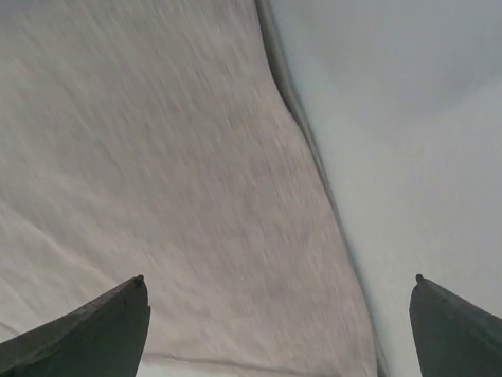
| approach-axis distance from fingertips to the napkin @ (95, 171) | 10.8 centimeters |
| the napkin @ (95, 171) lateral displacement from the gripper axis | 10.4 centimeters to the left |
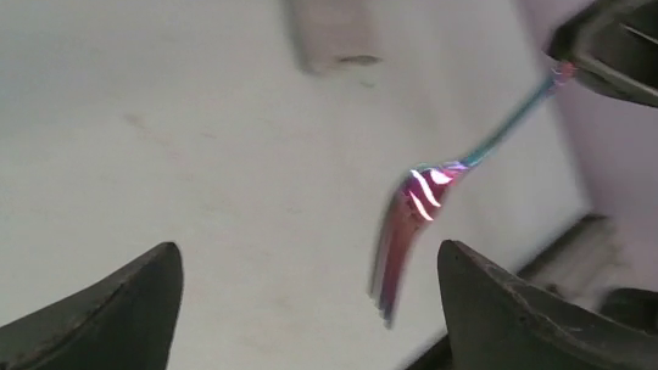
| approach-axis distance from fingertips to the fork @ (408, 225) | 4.4 centimeters |
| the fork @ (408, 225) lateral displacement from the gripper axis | 4.0 centimeters to the right |
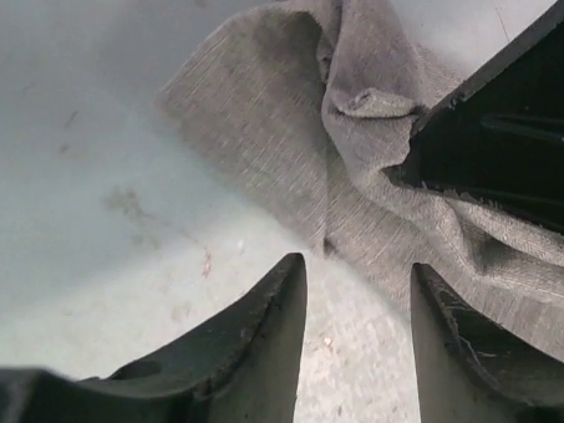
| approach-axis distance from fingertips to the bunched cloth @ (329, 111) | 4.1 centimeters |
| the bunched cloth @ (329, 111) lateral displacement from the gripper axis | 0.8 centimeters to the left |
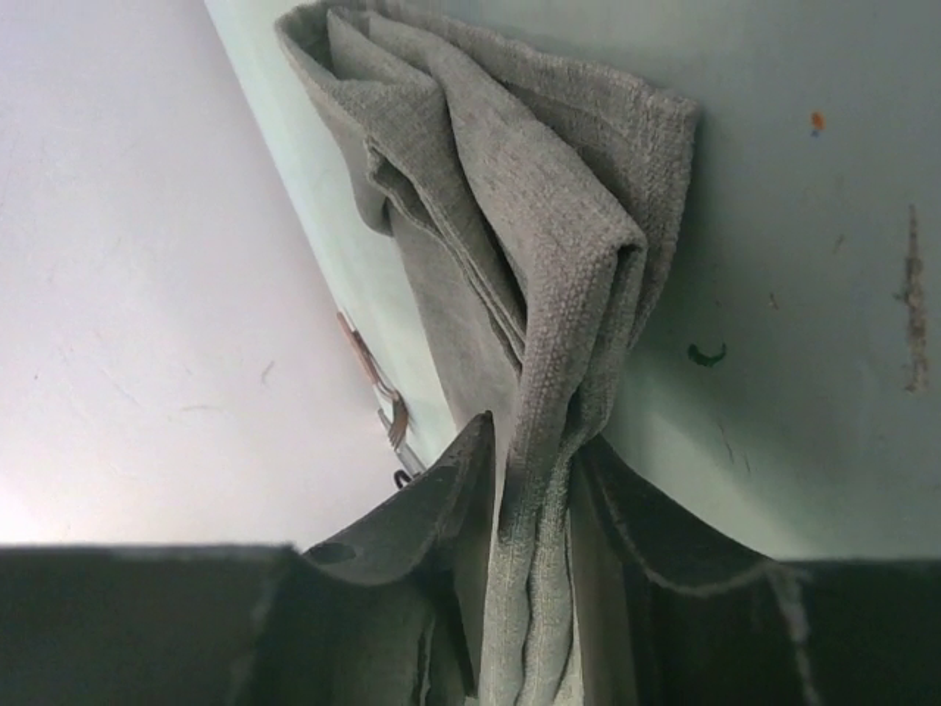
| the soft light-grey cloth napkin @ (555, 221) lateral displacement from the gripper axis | 0.4 centimeters to the right |
